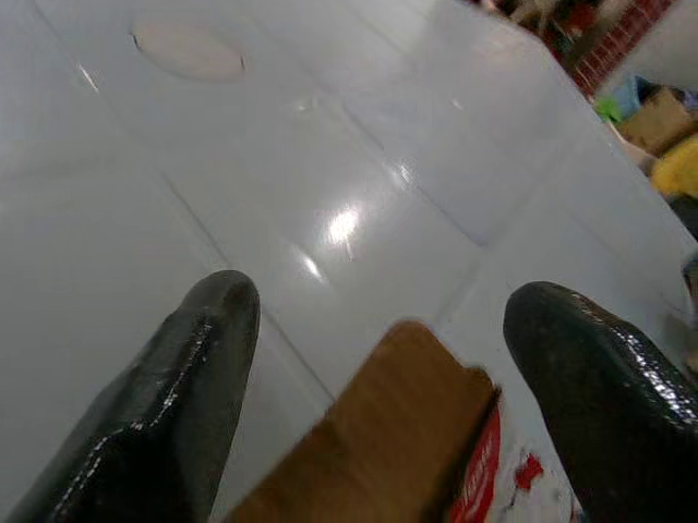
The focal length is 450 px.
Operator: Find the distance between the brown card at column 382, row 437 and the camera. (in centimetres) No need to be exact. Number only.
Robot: 11
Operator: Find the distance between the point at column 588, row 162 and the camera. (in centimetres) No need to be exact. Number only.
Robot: 35
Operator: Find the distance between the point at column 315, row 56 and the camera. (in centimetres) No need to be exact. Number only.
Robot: 26
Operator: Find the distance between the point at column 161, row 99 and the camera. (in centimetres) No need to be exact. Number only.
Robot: 18
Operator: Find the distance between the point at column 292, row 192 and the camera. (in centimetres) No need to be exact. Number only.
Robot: 17
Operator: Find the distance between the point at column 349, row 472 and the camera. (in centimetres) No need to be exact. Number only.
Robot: 10
